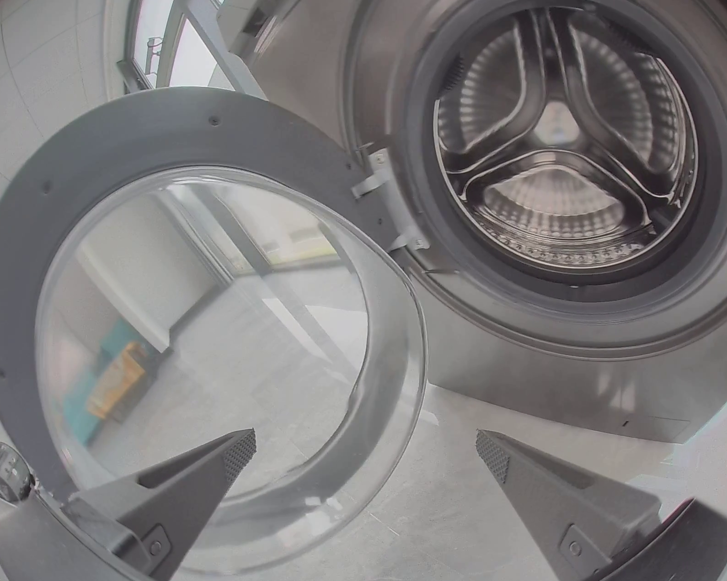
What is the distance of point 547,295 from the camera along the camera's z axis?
0.240m

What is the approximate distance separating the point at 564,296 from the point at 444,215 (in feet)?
0.559

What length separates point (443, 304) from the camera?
0.335m

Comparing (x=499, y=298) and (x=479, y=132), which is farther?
(x=479, y=132)

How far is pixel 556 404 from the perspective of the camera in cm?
31.1

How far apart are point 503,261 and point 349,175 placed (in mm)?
218

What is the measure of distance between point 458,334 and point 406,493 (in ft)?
1.145

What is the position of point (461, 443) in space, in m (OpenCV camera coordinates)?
(0.209, 0.318, 0.417)

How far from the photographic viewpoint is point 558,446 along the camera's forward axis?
0.311 meters

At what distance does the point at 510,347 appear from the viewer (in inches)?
11.94

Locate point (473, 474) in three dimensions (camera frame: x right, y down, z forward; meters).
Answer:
(0.217, 0.352, 0.354)

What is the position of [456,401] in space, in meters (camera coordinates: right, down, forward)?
(0.220, 0.259, 0.500)

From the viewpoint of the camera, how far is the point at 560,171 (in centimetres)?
33.7

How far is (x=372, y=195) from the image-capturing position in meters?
0.255

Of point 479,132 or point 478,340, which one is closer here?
point 478,340

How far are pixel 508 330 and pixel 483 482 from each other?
31.1cm

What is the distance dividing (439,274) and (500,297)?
84mm

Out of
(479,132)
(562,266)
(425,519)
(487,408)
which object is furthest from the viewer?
(487,408)

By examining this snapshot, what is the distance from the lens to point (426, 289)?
334 mm

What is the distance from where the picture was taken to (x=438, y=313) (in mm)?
354

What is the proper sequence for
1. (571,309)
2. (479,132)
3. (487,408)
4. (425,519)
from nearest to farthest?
(571,309) < (425,519) < (479,132) < (487,408)

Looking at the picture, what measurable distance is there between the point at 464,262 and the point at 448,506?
44.2 centimetres

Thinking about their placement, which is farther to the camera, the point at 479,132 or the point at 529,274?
the point at 479,132
